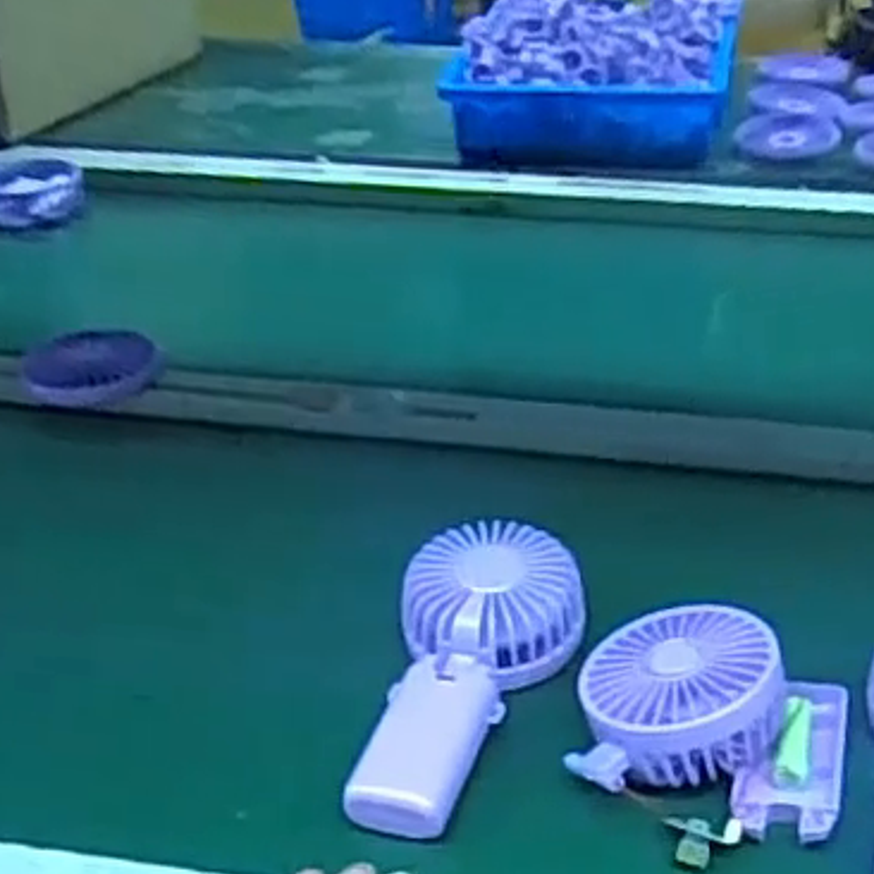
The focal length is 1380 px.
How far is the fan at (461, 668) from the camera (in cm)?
62.0
